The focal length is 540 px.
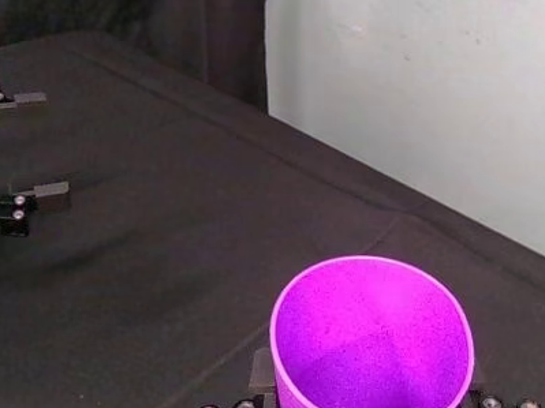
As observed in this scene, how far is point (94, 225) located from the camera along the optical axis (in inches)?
17.47

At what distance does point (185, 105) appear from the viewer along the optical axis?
0.609m

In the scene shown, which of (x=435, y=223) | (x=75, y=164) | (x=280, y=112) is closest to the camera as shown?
(x=435, y=223)

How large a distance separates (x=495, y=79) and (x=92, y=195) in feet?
1.595

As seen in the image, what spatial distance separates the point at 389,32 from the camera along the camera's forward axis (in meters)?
0.743

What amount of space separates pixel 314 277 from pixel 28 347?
0.831ft

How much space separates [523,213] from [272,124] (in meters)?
0.372

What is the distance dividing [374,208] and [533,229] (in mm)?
358

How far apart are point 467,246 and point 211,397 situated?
22.5 centimetres

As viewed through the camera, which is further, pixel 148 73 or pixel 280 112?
pixel 280 112

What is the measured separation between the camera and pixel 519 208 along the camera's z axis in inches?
27.31

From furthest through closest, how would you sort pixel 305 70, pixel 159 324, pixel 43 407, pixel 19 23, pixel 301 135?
pixel 305 70 > pixel 19 23 > pixel 301 135 > pixel 159 324 > pixel 43 407

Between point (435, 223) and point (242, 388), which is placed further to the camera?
point (435, 223)

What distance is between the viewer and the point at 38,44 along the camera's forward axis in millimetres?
754

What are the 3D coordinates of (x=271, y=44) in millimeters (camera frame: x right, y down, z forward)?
(-1, -283, 955)

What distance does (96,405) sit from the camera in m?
0.313

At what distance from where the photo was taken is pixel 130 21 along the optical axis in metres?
0.824

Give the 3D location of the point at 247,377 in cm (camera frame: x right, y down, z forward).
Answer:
(-1.4, 10.4, 32.5)

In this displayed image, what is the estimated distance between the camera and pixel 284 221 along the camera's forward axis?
44.2 cm

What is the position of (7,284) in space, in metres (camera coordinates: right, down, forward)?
(-0.182, 0.056, 0.392)

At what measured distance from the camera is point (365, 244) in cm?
41.6

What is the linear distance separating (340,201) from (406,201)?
0.057 m

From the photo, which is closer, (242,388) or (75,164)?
(242,388)
